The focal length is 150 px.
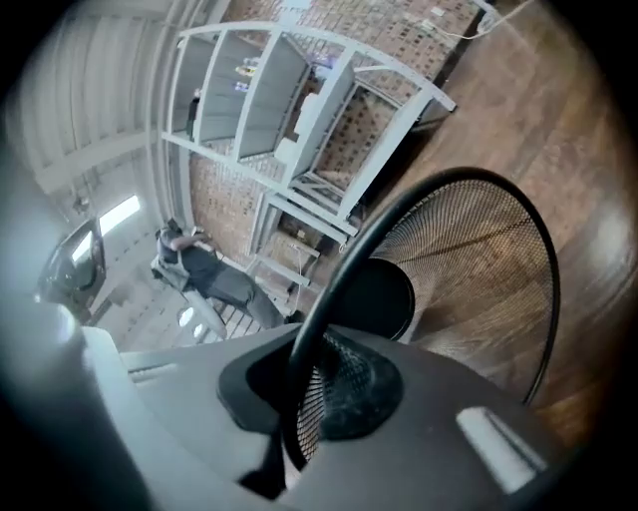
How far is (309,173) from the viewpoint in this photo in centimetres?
128.8

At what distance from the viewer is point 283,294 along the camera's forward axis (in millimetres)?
2667

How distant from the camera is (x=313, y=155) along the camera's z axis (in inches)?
45.95

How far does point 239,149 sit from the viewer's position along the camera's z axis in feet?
2.58

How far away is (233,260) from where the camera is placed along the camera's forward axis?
103.68 inches

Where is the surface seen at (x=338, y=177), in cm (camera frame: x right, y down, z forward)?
(17.3, -68.8, 129.8)

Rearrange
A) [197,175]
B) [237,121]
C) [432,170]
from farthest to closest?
[197,175]
[237,121]
[432,170]

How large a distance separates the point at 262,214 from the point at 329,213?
0.55m

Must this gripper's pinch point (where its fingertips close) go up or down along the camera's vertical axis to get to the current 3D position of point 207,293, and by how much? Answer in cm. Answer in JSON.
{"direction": "down", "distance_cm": 24.4}

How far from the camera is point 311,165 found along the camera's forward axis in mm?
1258

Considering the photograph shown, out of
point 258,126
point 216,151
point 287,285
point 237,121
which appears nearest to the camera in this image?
point 258,126

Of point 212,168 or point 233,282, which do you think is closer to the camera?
point 233,282

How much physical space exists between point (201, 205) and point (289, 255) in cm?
162.9

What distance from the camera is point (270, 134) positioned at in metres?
1.04

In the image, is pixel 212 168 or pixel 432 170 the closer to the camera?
pixel 432 170

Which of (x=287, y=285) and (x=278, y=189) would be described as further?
(x=287, y=285)

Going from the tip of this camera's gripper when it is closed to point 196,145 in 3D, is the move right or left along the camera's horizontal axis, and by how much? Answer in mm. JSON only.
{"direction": "left", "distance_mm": 910}

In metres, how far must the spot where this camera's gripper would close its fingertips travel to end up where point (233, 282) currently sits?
1.00

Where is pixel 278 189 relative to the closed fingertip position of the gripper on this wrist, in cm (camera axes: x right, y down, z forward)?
(-25.7, -45.8, 80.7)

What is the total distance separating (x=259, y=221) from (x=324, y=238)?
808 millimetres

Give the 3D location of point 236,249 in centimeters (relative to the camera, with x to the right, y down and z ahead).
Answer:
(-140.9, -5.0, 237.7)

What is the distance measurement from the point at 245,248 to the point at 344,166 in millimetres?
1902

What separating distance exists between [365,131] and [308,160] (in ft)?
1.72

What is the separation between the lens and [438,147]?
0.47m

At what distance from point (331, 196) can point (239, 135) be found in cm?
95.0

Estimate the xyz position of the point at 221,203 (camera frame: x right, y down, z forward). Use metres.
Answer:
(-1.365, -0.683, 1.838)

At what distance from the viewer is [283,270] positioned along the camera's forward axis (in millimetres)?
1481
